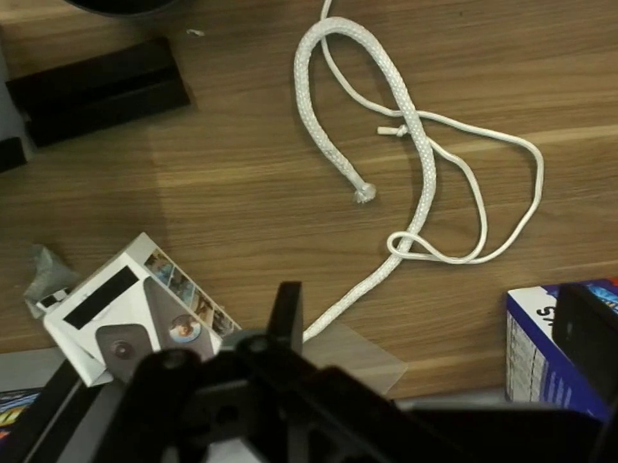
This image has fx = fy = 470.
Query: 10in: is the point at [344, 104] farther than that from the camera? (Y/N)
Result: Y
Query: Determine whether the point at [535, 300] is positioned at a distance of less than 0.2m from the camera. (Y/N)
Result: N
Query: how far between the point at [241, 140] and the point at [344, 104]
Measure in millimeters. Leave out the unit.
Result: 113
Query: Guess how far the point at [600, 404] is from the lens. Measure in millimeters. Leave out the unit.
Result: 385
